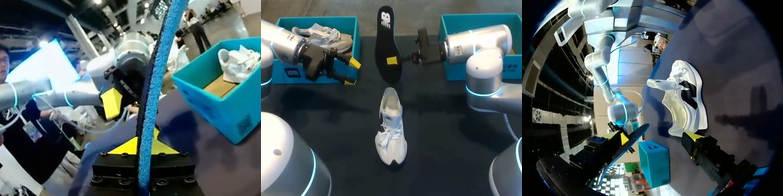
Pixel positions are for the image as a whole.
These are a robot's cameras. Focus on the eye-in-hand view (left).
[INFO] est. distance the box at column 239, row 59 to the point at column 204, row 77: 221mm.
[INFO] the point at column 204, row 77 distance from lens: 605mm.
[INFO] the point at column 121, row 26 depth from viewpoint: 6908mm.
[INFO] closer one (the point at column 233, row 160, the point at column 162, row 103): The point at column 233, row 160.
